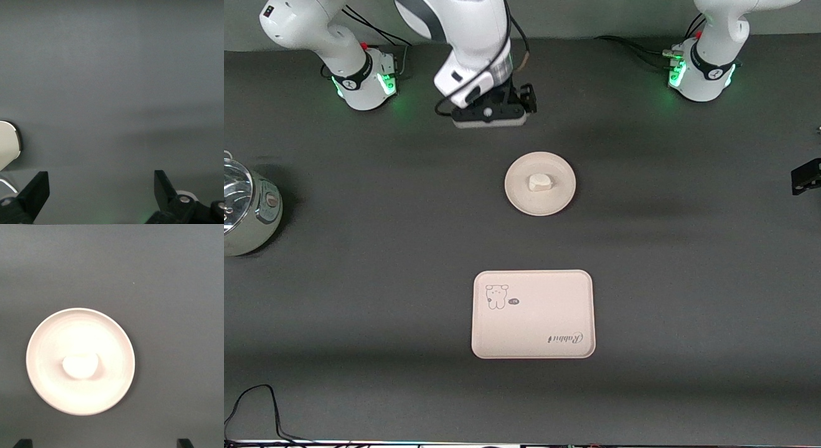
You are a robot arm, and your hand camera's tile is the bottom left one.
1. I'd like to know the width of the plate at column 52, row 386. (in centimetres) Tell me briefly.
Something like 19.6 cm.
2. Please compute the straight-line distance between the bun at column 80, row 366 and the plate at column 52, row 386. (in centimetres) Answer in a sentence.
I'd say 7.9 cm.
